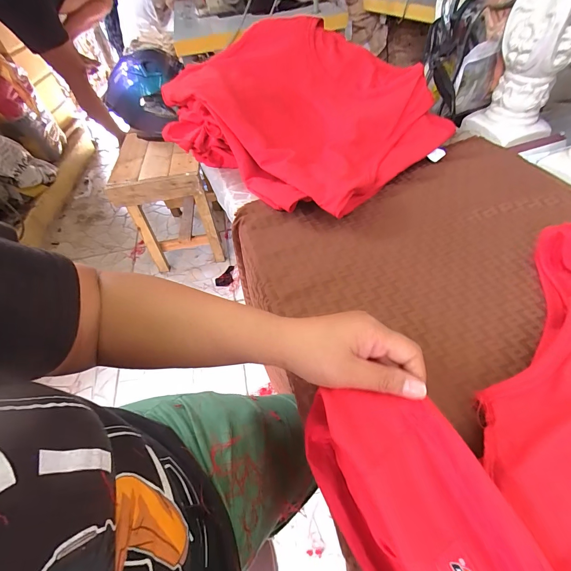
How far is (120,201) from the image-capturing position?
3.400 ft

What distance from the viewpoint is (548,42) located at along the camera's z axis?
51.2cm

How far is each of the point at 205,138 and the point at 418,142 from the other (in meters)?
0.372

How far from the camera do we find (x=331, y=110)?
586mm

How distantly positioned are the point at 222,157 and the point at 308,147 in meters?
0.167

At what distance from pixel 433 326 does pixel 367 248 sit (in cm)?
13.5

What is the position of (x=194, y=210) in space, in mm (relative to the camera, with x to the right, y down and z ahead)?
(-435, -359, 1491)

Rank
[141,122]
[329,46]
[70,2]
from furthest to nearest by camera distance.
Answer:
[70,2], [141,122], [329,46]

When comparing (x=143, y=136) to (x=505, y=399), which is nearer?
(x=505, y=399)

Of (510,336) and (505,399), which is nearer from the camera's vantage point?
(505,399)

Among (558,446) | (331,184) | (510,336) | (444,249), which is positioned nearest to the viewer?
(558,446)

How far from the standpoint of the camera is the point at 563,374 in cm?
26.0

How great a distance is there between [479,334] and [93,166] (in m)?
2.275

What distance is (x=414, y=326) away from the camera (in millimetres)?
350

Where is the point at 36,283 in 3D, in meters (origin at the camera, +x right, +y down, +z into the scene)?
(-0.151, -0.001, 0.188)

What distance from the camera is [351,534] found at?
23.3 cm

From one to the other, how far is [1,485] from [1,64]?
215.1 centimetres

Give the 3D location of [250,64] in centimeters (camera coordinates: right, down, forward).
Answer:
(-6.7, -42.8, 60.2)

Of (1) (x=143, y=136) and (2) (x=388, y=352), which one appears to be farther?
(1) (x=143, y=136)

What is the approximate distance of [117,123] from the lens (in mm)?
1843

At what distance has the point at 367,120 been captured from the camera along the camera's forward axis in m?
0.544

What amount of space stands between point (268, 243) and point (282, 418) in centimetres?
25.3

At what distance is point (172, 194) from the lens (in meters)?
1.034
